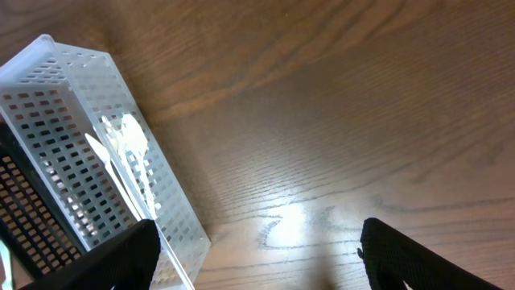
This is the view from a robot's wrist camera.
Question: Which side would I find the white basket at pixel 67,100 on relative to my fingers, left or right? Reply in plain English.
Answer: Left.

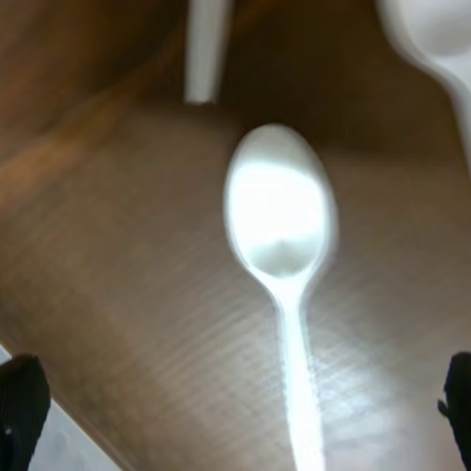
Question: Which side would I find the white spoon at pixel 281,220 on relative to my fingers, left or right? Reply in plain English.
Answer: Right.

